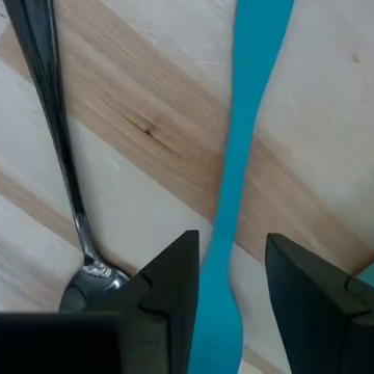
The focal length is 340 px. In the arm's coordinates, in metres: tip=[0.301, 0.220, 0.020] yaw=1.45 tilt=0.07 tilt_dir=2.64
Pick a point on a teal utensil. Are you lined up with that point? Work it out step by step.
Teal utensil: pixel (234, 176)
Where the gripper would land: (227, 212)
Gap right in the picture ≈ 0.003 m
Gap up in the picture ≈ 0.015 m
Picture right, in the arm's axes = (cos(yaw), sin(yaw)) = (cos(1.45), sin(1.45)) = (0.121, 0.993)
Picture up, in the arm's axes = (-sin(yaw), cos(yaw)) = (-0.993, 0.121)
Move = gap right · picture right + gap up · picture up = 0.003 · (0.121, 0.993) + 0.015 · (-0.993, 0.121) = (-0.015, 0.005) m
New position = tip + move = (0.301, 0.220) + (-0.015, 0.005) = (0.286, 0.225) m
Length of the move = √((-0.015)² + 0.005²) = 0.016 m
Lined up (within 0.02 m)? 0.016 < 0.02, so yes
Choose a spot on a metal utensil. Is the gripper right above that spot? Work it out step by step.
Metal utensil: pixel (57, 135)
Where the gripper would land: (227, 212)
Gap right in the picture ≈ -0.063 m
Gap up in the picture ≈ 0.032 m
Picture right, in the arm's axes = (cos(yaw), sin(yaw)) = (cos(1.45), sin(1.45)) = (0.121, 0.993)
Picture up, in the arm's axes = (-sin(yaw), cos(yaw)) = (-0.993, 0.121)
Move = gap right · picture right + gap up · picture up = -0.063 · (0.121, 0.993) + 0.032 · (-0.993, 0.121) = (-0.039, -0.059) m
New position = tip + move = (0.301, 0.220) + (-0.039, -0.059) = (0.262, 0.161) m
Length of the move = √((-0.039)² + (-0.059)²) = 0.071 m
Lined up (within 0.02 m)? 0.071 ≥ 0.02, so no
